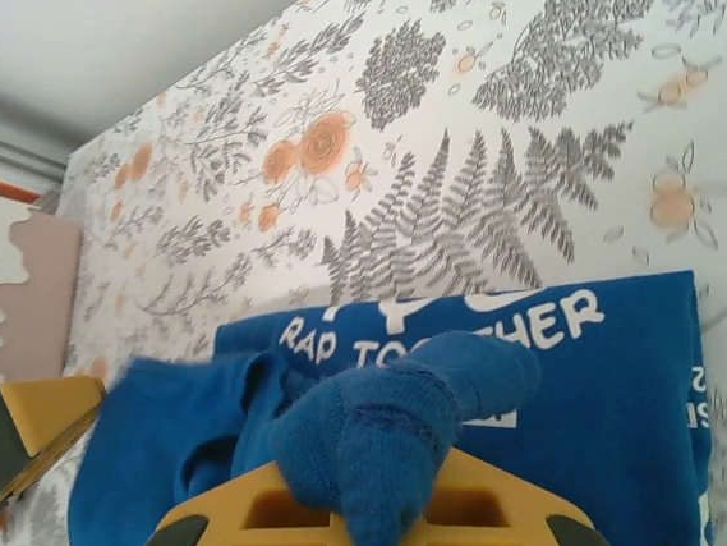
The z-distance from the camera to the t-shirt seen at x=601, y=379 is 0.147 m.
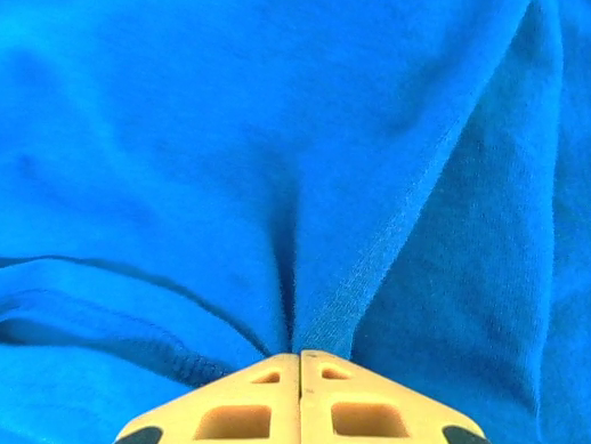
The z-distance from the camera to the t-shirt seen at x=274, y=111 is 0.106 m.
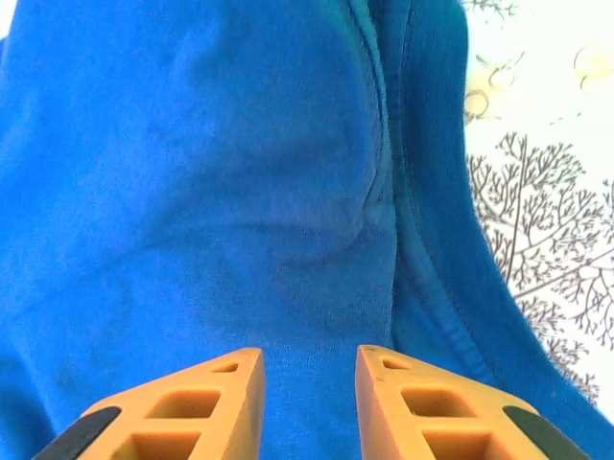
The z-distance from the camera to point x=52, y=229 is 0.123 m.
